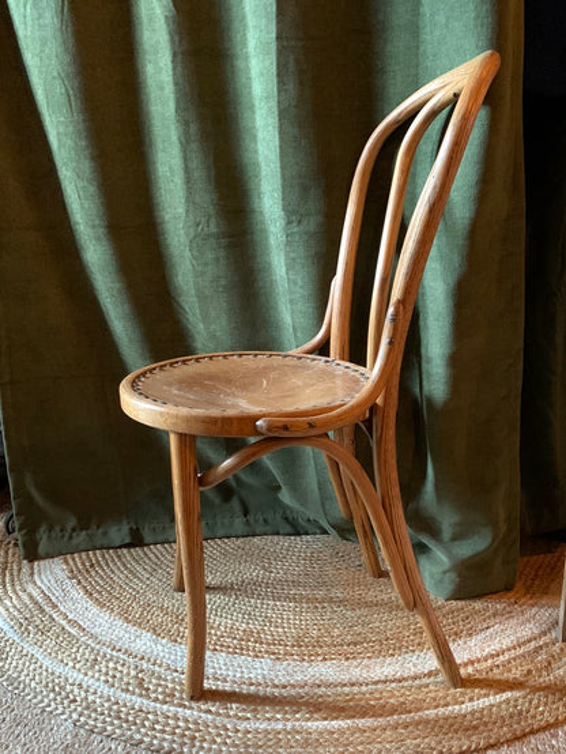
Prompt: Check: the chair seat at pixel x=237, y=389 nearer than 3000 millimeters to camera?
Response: yes

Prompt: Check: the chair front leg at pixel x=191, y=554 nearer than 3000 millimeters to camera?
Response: yes

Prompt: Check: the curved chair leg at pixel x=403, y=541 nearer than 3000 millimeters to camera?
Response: yes

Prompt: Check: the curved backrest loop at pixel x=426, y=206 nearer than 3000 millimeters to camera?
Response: yes

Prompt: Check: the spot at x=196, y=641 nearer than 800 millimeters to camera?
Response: no

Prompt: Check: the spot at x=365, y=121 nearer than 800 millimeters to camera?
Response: no

